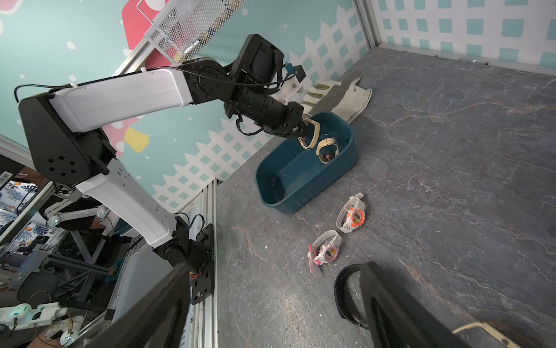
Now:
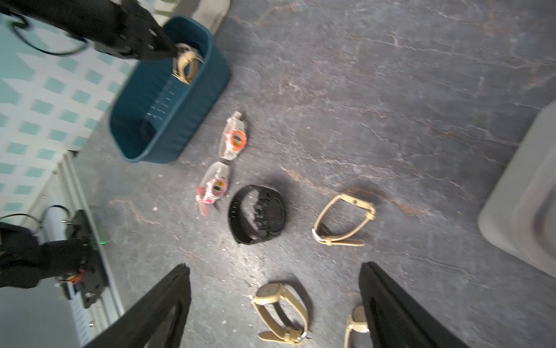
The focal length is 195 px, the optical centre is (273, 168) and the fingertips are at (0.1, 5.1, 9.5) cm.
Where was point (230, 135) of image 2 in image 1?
[352, 212]
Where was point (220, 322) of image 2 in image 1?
out of view
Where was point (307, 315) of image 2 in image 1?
out of view
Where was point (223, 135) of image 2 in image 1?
[344, 209]
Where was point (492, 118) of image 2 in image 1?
out of view
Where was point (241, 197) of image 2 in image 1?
[351, 272]
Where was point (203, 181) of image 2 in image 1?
[315, 241]
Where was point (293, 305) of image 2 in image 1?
out of view
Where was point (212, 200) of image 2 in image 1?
[321, 262]
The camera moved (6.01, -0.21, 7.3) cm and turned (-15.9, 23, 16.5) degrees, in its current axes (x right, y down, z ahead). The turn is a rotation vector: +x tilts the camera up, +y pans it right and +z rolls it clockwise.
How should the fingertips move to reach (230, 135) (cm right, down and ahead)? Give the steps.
Match in image 1: (352, 212)
Lens distortion: small
Corrected for the turn = (352, 212) rotated by (15.9, -23, -16.5) degrees = (271, 145)
Shift in x = 271 - 230 = 41 px
Pixels from centre = 271 - 273 = -2 px
Depth = (focal length · move right - pixels from centre · move ahead) / shift = (195 · 6.01 - (-2) · 7.3) / 41 = (1171.95 - (-14.6)) / 41 = 1186.55 / 41 = 28.9 cm
Right of the camera ≈ -6.4 cm
Down from the camera ≈ -4.5 cm
From the fingertips = (right, down, depth) - fingertips = (-6.4, -4.5, 28.9) - (0.1, 5.1, 9.5) = (-6.5, -9.6, 19.4) cm
Is that point where the fingertips would close? no
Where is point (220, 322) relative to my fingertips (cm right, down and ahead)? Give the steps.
Match in image 1: out of view, so can't triangulate
Estimated depth ≈ 27.5 cm
Right of the camera ≈ -7.6 cm
Down from the camera ≈ 20.3 cm
From the fingertips = (right, down, depth) - fingertips = (-7.6, 20.3, 27.5) - (0.1, 5.1, 9.5) = (-7.7, 15.2, 18.0) cm
Is that point where the fingertips would close? no
